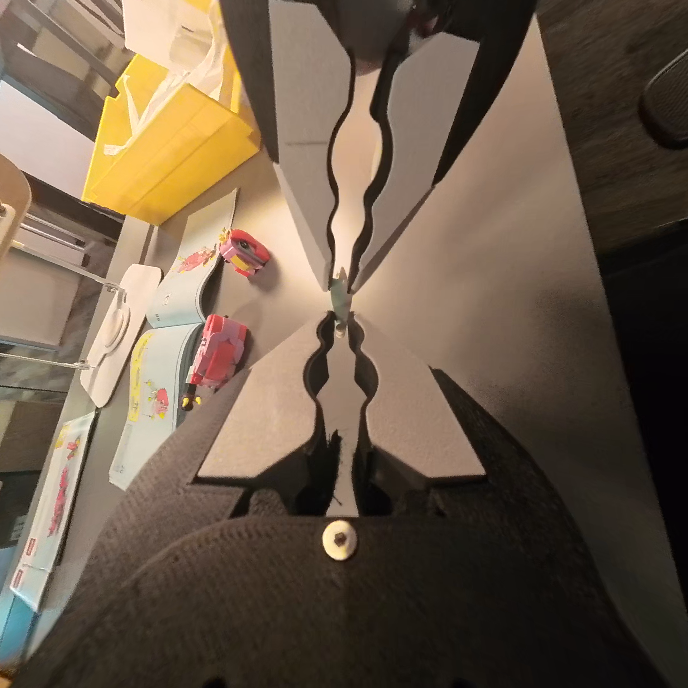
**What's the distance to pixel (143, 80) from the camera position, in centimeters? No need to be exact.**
46 cm

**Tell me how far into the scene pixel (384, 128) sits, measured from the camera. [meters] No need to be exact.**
0.11 m

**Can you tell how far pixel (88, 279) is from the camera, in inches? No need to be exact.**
128 in

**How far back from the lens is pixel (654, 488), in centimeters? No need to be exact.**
12 cm

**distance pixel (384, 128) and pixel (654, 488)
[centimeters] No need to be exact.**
18 cm

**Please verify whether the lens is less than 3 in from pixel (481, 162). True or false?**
false

